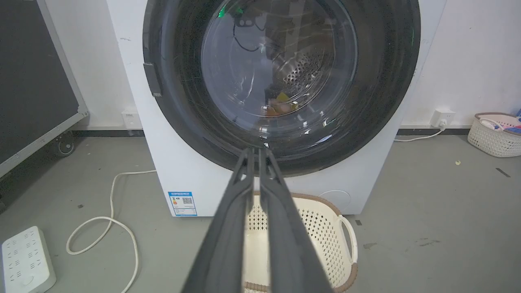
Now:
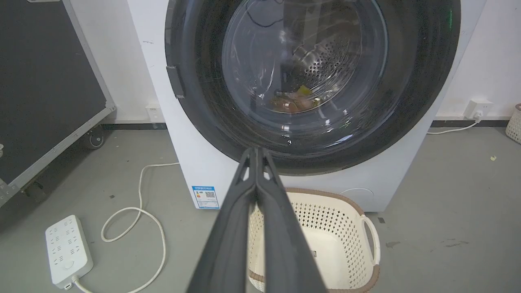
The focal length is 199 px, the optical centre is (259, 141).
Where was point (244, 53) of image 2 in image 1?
[223, 55]
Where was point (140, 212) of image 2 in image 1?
[111, 222]
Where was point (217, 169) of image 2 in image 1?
[196, 173]
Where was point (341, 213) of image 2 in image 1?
[319, 215]
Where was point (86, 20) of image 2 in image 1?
[61, 22]
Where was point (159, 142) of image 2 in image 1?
[135, 149]
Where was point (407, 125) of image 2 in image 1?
[377, 126]
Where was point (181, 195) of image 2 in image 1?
[156, 204]
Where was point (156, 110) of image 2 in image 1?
[133, 116]
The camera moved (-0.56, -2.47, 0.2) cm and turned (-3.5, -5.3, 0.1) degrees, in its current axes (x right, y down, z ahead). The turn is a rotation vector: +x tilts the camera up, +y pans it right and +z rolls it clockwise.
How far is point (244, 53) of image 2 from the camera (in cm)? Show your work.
In image 1: (223, 55)
Lens distortion: small
Corrected for the turn = (223, 55) rotated by (3.5, 5.3, -0.1) degrees = (241, 41)
Parallax in y = 41 - 53 = -12 px
Pixels from centre = 41 - 141 = -100 px
Depth = (focal length * move down - pixels from centre * move ahead) / parallax = (199 * (-2.47) - (-100) * 0.2) / (-12) = (-491.53 - (-20)) / (-12) = -471.53 / (-12) = 39.3 cm
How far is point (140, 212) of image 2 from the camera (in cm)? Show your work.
In image 1: (111, 222)
Lens distortion: small
Corrected for the turn = (111, 222) rotated by (3.5, 5.3, -0.1) degrees = (141, 204)
Parallax in y = 204 - 212 = -8 px, too small to triangulate
Estimated depth: about 69.9 cm
